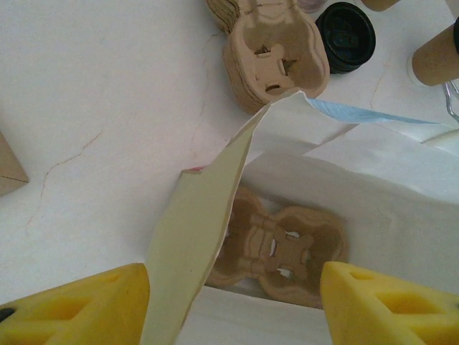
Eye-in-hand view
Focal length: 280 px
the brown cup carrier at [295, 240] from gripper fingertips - 28.2 centimeters
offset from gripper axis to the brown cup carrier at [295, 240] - 8.1 centimeters to the right and 16.1 centimeters down
